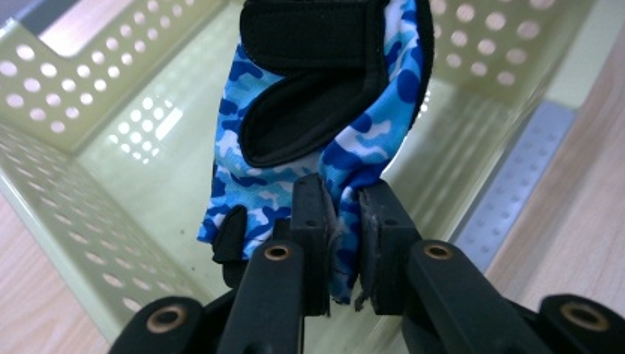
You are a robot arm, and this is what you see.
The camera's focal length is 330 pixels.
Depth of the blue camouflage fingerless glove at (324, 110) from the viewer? It's 3.8 in away.
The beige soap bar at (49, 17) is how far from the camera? I can't spot any beige soap bar.
